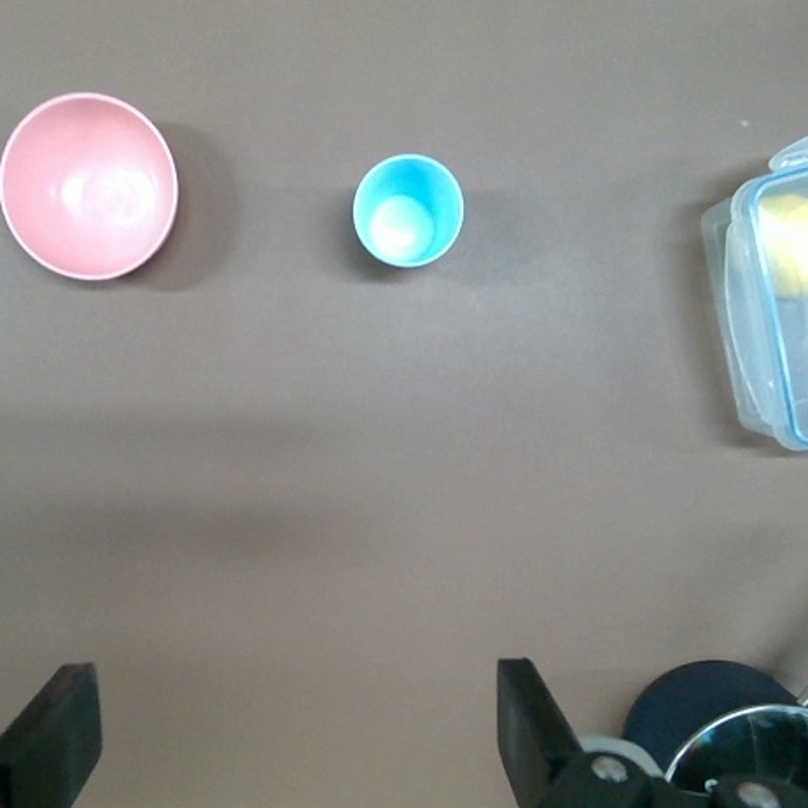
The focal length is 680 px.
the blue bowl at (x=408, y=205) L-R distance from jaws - 6.5 centimetres to the right
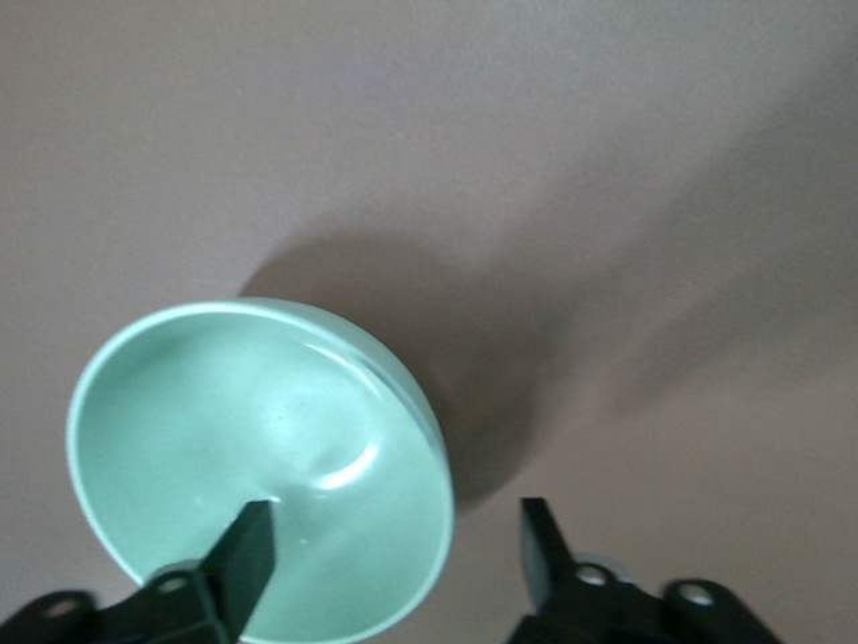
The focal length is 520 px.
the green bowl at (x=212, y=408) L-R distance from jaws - 7.6 centimetres to the left
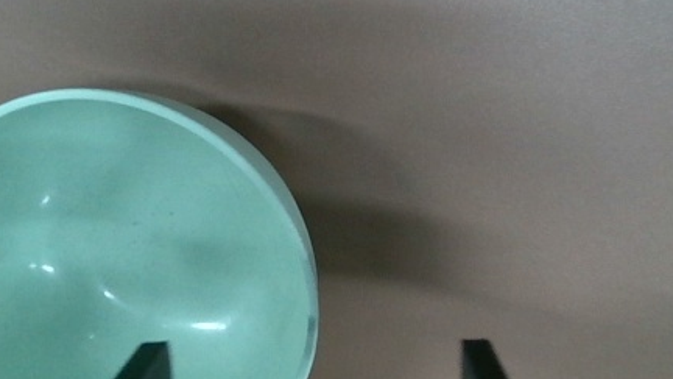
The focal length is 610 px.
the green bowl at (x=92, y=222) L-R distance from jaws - 9.1 centimetres to the left
